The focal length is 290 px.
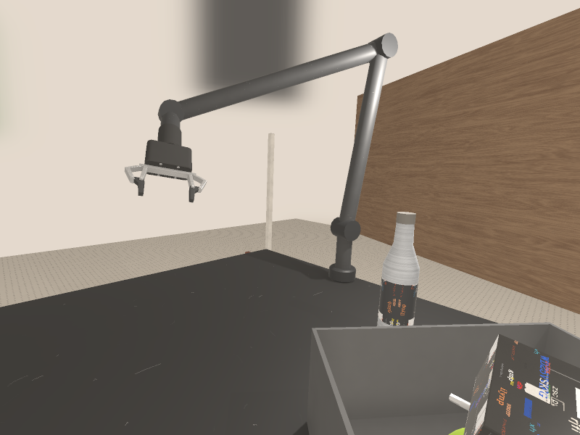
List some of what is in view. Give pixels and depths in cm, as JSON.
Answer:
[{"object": "bottle", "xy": [399, 276], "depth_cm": 47.2}]

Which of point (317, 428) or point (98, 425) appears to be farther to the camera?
point (98, 425)

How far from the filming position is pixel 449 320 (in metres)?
0.60

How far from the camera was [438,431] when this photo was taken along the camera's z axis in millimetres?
331

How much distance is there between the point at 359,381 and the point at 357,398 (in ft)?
0.07

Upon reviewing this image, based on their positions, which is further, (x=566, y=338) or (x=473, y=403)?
(x=566, y=338)

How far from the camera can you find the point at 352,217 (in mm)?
766

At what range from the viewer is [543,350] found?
14.03 inches

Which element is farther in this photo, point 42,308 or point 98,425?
point 42,308

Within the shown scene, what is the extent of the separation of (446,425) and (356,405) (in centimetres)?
11.0

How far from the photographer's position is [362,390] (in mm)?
337

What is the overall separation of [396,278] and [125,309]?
533mm

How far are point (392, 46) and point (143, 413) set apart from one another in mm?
886

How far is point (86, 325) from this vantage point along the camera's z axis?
0.52 meters

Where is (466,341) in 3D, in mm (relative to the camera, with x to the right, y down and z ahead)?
(211, 147, 342)

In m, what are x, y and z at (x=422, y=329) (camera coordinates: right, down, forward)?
(0.154, 0.130, 0.333)

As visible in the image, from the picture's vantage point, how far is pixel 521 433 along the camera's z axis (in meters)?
0.18

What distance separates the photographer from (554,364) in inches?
8.36
